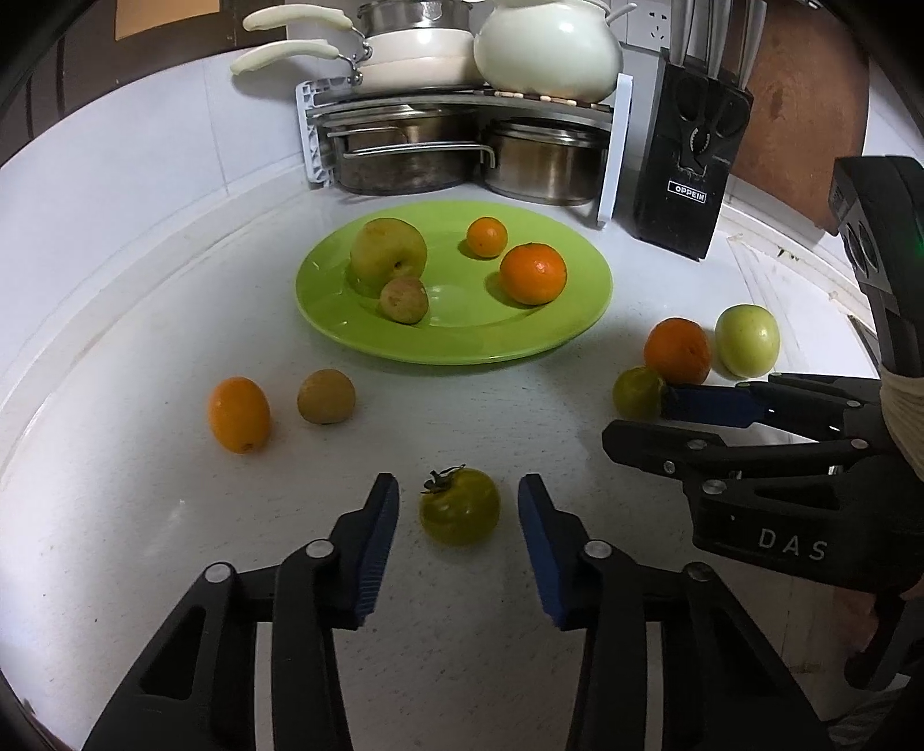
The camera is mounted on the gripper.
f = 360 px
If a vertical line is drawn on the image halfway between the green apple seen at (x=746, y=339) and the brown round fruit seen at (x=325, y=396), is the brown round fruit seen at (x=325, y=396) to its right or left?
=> left
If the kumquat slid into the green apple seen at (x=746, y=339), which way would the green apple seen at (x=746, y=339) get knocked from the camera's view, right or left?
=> right
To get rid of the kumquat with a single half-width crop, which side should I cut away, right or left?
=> left
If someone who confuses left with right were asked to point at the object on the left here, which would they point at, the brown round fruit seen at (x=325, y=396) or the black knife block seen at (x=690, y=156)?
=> the black knife block
